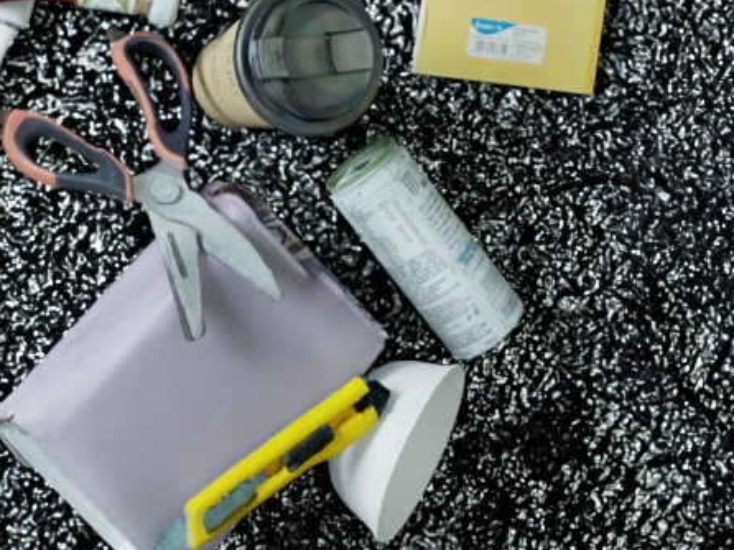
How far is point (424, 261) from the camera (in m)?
0.956
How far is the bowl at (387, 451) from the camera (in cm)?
94.5
